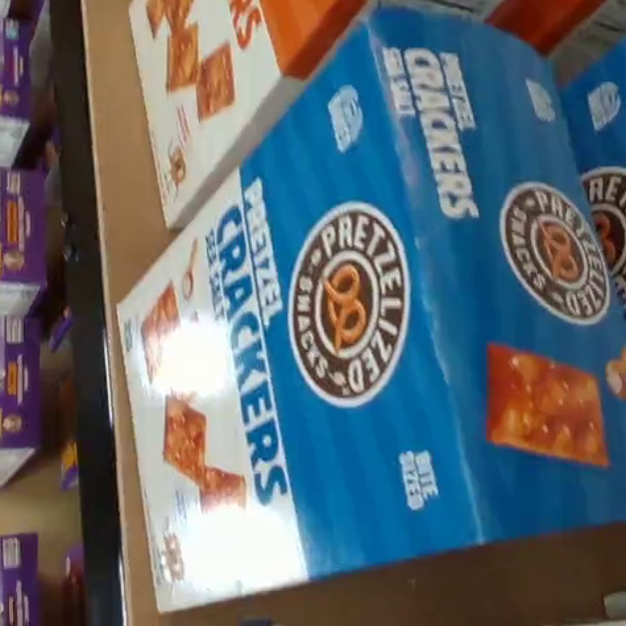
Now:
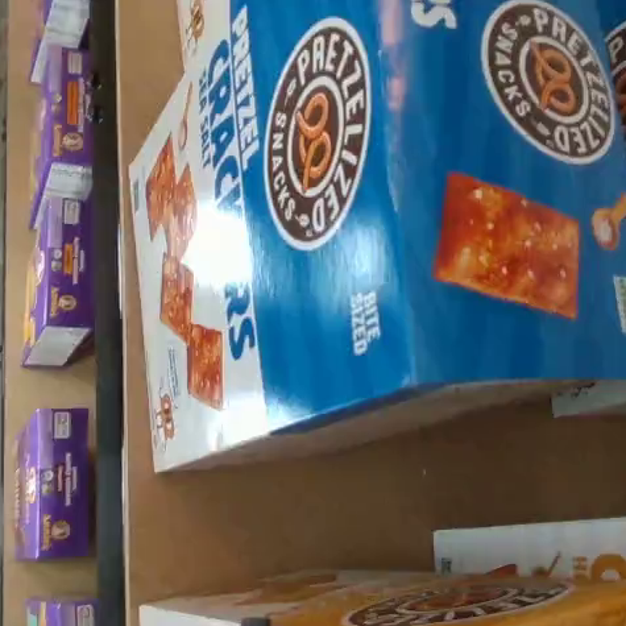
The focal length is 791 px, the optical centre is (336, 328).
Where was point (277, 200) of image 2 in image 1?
[306, 358]
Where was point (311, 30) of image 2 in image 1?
[336, 210]
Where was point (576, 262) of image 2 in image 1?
[600, 414]
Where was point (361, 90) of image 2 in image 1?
[397, 269]
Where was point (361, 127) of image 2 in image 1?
[400, 302]
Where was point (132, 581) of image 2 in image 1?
out of view
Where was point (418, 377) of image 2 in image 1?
[484, 535]
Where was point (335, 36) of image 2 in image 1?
[363, 219]
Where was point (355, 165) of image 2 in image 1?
[395, 335]
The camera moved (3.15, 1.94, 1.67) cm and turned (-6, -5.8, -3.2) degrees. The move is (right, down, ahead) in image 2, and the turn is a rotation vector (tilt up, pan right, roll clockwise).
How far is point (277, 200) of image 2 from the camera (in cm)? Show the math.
Same point in image 1: (306, 358)
Lens distortion: small
With the camera's turn undone = (306, 358) rotated by (6, 5.8, 3.2) degrees = (387, 276)
Parallax in x = 387 - 277 = 110 px
Pixels from centre = 387 - 336 = 51 px
Depth = (focal length * move right - pixels from centre * move ahead) / parallax = (791 * 3.15 - 51 * 1.67) / 110 = (2491.65 - 85.17) / 110 = 2406.48 / 110 = 21.9 cm
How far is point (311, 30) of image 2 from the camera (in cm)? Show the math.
Same point in image 1: (336, 210)
Lens distortion: small
With the camera's turn undone = (336, 210) rotated by (6, 5.8, 3.2) degrees = (426, 125)
Parallax in x = 426 - 311 = 115 px
Pixels from centre = 426 - 336 = 90 px
Depth = (focal length * move right - pixels from centre * move ahead) / parallax = (791 * 3.15 - 90 * 1.67) / 115 = (2491.65 - 150.3) / 115 = 2341.35 / 115 = 20.4 cm
